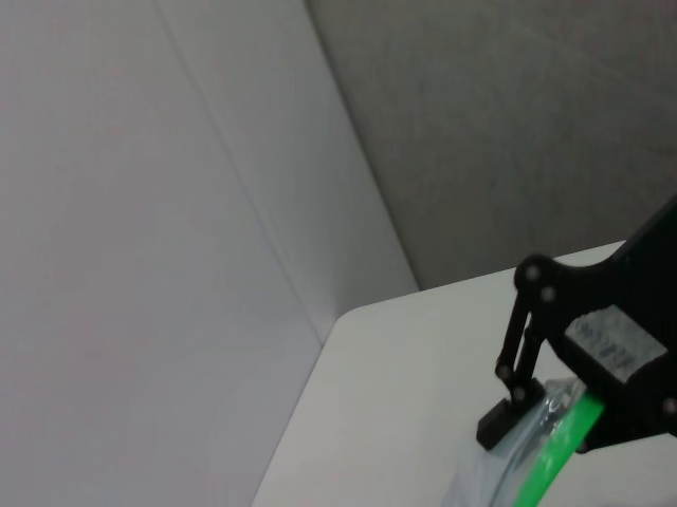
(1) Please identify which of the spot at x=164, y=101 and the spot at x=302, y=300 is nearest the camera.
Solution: the spot at x=164, y=101
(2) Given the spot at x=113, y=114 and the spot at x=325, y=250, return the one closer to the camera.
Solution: the spot at x=113, y=114
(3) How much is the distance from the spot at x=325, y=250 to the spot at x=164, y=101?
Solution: 29.4 cm
